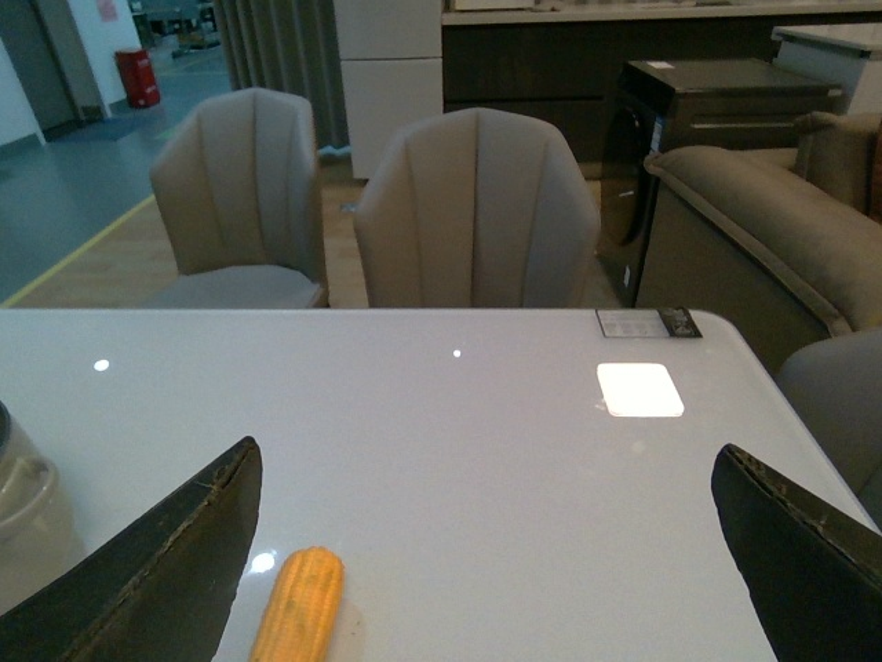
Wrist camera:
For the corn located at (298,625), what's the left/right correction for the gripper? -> 10.5 centimeters to the left
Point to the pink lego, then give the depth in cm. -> not in frame
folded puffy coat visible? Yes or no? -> no
